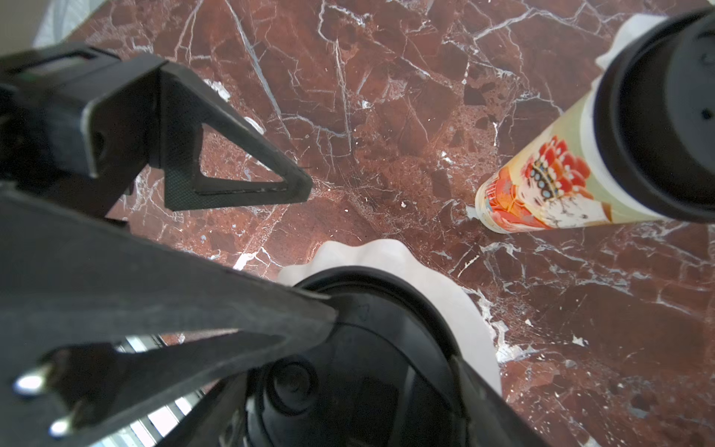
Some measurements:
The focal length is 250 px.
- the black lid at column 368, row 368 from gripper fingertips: 1.2 cm
